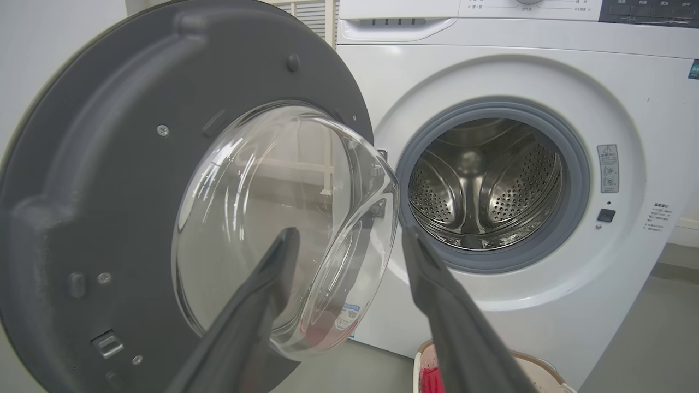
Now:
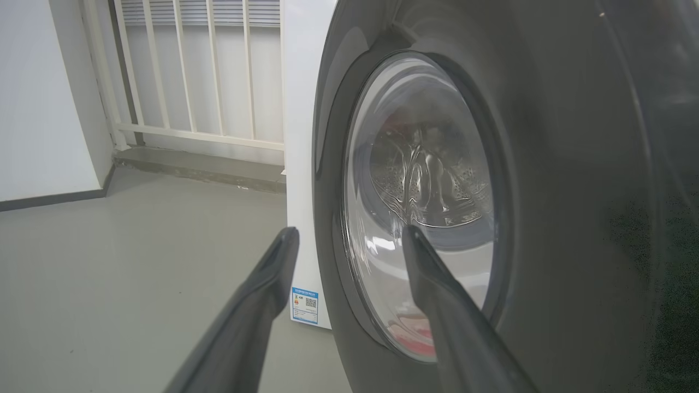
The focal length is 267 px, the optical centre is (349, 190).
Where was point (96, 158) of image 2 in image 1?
hidden
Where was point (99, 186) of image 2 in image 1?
hidden
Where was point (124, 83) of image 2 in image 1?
hidden
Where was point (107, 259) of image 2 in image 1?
hidden
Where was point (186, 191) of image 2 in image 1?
hidden
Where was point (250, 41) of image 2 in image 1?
hidden
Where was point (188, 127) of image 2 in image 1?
hidden
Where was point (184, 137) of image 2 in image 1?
hidden
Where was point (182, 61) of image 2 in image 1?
hidden
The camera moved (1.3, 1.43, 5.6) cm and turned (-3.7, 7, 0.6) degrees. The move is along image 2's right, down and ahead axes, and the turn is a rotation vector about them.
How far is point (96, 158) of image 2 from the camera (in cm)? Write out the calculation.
Same point in image 1: hidden, so can't triangulate
Depth by eye ~ 114.6 cm
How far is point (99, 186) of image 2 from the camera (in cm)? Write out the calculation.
Same point in image 1: hidden, so can't triangulate
Depth by eye ~ 116.1 cm
